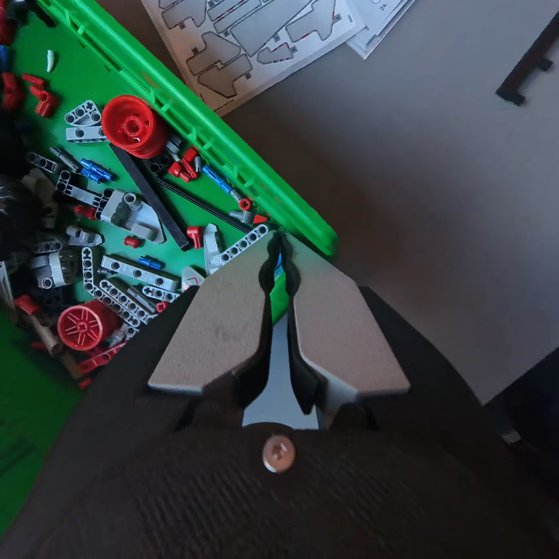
The z-distance from the camera to the spot at (123, 64) is 11.2 centimetres.
The spot at (477, 162) lies at roughly 17.4 centimetres from the camera.
The range from the camera to the spot at (315, 348) is 7.5 centimetres.
Of the two, the spot at (465, 138) and the spot at (205, 152), the farther is the spot at (465, 138).
The distance separating the spot at (59, 143) and the spot at (433, 21) is roughly 26.2 centimetres.
The extra depth of the spot at (59, 143) over the spot at (433, 21) is 2.7 centimetres.
